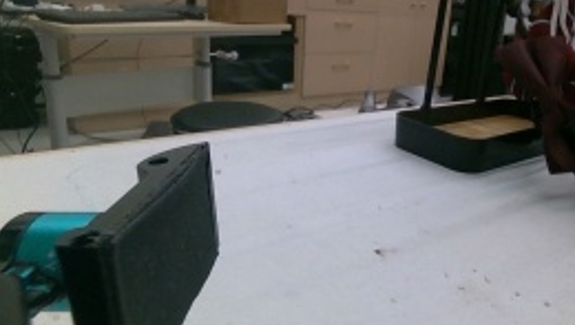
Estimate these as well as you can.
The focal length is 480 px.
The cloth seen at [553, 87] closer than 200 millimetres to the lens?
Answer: No
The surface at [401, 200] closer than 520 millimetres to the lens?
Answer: Yes
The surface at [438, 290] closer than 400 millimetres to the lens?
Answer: Yes
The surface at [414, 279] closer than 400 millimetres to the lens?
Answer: Yes
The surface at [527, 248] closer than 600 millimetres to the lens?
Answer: Yes
